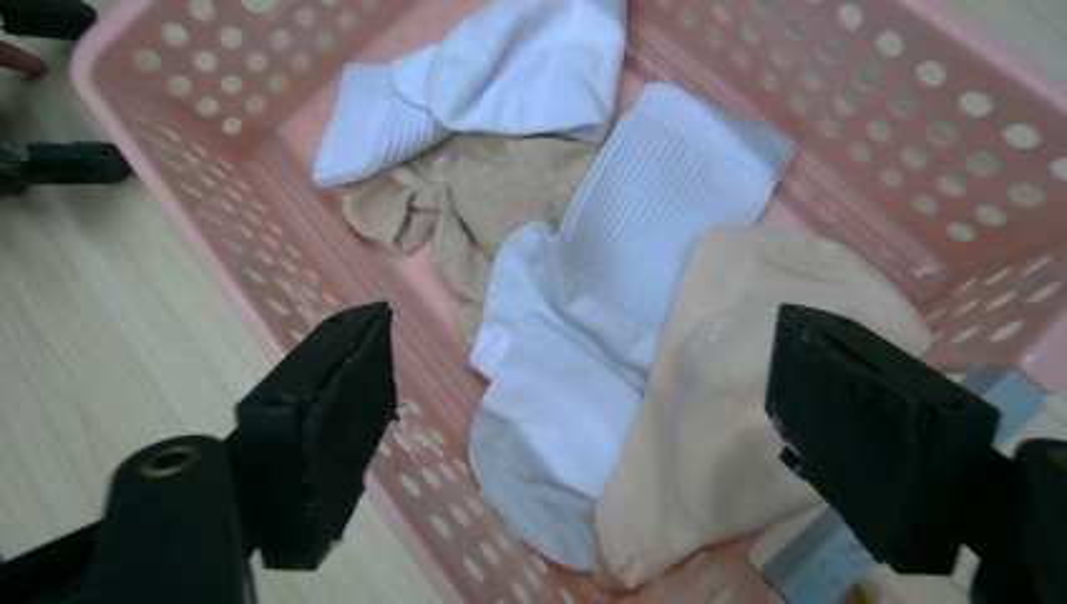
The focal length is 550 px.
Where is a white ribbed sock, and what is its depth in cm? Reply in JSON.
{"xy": [688, 169], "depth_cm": 22.5}
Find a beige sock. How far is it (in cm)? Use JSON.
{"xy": [700, 486], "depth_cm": 17.4}
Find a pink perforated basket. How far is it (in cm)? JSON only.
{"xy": [924, 117], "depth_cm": 17.4}
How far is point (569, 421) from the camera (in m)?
0.213
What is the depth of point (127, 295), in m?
0.276
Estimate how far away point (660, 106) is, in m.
0.229
